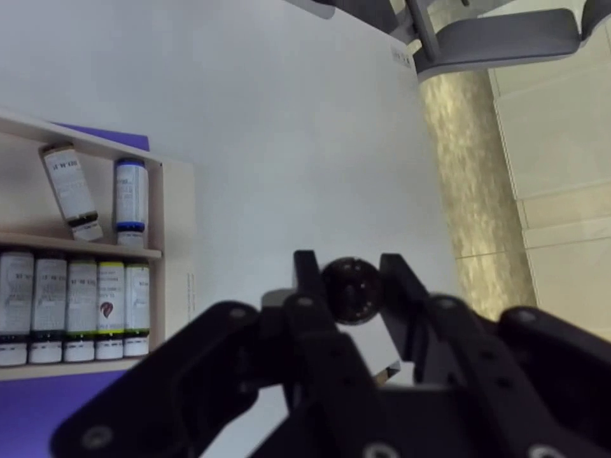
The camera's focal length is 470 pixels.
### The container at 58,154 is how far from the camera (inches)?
14 in

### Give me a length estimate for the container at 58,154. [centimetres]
8 cm

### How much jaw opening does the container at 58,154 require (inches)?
1 in

